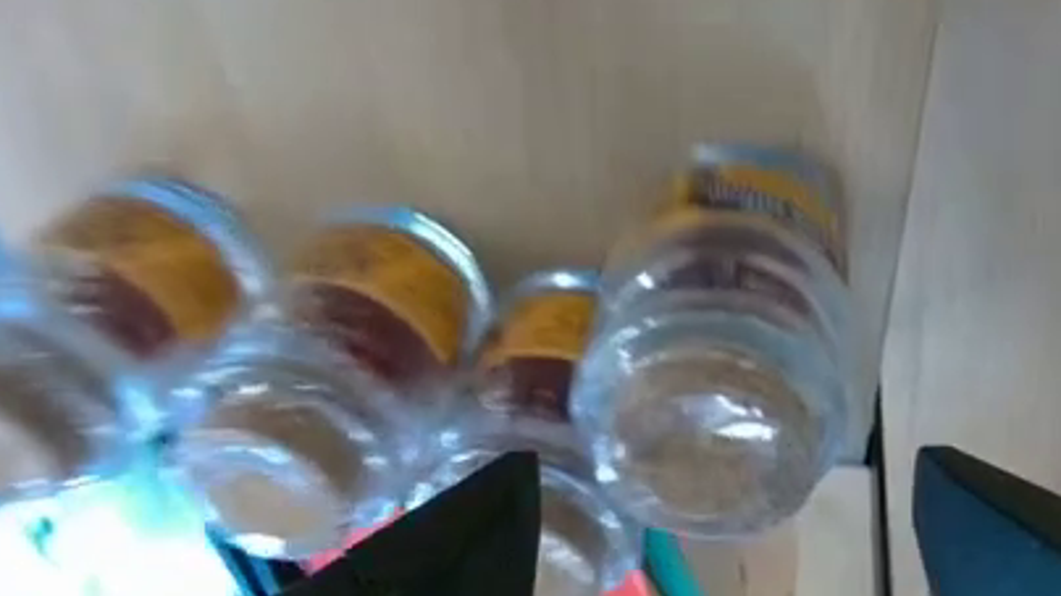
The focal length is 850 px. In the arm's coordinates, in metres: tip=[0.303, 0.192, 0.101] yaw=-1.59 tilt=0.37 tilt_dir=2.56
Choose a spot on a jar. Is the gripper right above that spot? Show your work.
Jar: pixel (713, 389)
Where the gripper would land: (739, 439)
Gap right in the image ≈ -0.004 m
Gap up in the image ≈ 0.006 m
Image right, in the arm's axes = (cos(yaw), sin(yaw)) = (cos(-1.59), sin(-1.59)) = (-0.019, -1.000)
Image up, in the arm's axes = (-sin(yaw), cos(yaw)) = (1.000, -0.019)
Move = gap right * image right + gap up * image up = -0.004 * (-0.019, -1.000) + 0.006 * (1.000, -0.019) = (0.006, 0.004) m
New position = tip + move = (0.303, 0.192) + (0.006, 0.004) = (0.309, 0.196) m
Distance to move = sqrt(0.006^2 + 0.004^2) = 0.007 m
Lined up (within 0.02 m)? 0.007 < 0.02, so yes
